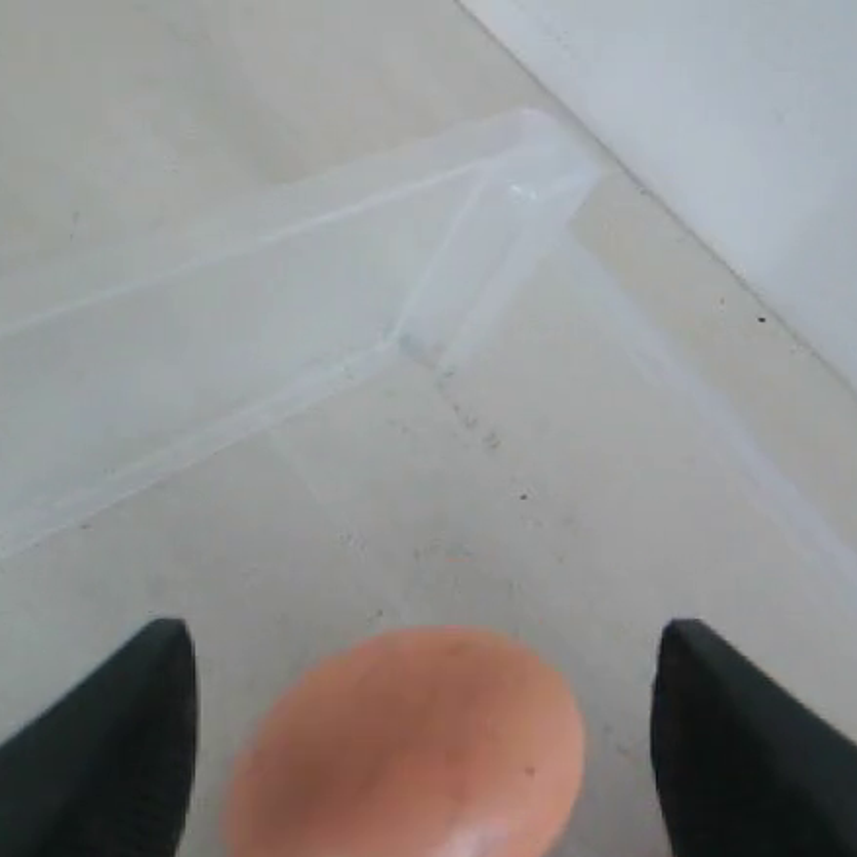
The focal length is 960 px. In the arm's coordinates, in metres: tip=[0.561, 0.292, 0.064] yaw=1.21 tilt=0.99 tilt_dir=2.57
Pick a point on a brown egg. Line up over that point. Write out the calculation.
Brown egg: pixel (408, 772)
Spot straight below the gripper: (378, 744)
Gap right in the picture ≈ 0.005 m
Gap up in the picture ≈ -0.004 m
Picture right, in the arm's axes = (cos(yaw), sin(yaw)) = (cos(1.21), sin(1.21)) = (0.353, 0.936)
Picture up, in the arm's axes = (-sin(yaw), cos(yaw)) = (-0.936, 0.353)
Move = gap right * picture right + gap up * picture up = 0.005 * (0.353, 0.936) + (-0.004) * (-0.936, 0.353) = (0.006, 0.003) m
New position = tip + move = (0.561, 0.292) + (0.006, 0.003) = (0.567, 0.295) m
Distance to move = sqrt(0.006^2 + 0.003^2) = 0.007 m
Lined up before moving (within 0.02 m)? 0.007 < 0.02, so yes
